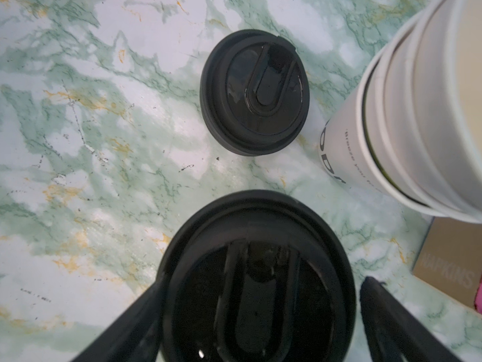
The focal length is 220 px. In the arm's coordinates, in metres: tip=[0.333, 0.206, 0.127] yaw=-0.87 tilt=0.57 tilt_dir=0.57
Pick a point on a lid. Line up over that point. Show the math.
Lid: pixel (253, 90)
Going straight down, the gripper lands at: (261, 289)
Gap right in the picture ≈ 0.000 m
Gap up in the picture ≈ 0.104 m
Picture right, in the arm's axes = (cos(yaw), sin(yaw)) = (cos(-0.87), sin(-0.87)) = (0.645, -0.764)
Picture up, in the arm's axes = (-sin(yaw), cos(yaw)) = (0.764, 0.645)
Move = gap right · picture right + gap up · picture up = 0.000 · (0.645, -0.764) + 0.104 · (0.764, 0.645) = (0.079, 0.067) m
Goal = tip + move = (0.333, 0.206) + (0.079, 0.067) = (0.412, 0.273) m
Length of the move = √(0.079² + 0.067²) = 0.104 m
Lined up before the move (within 0.02 m)? 0.104 ≥ 0.02, so no
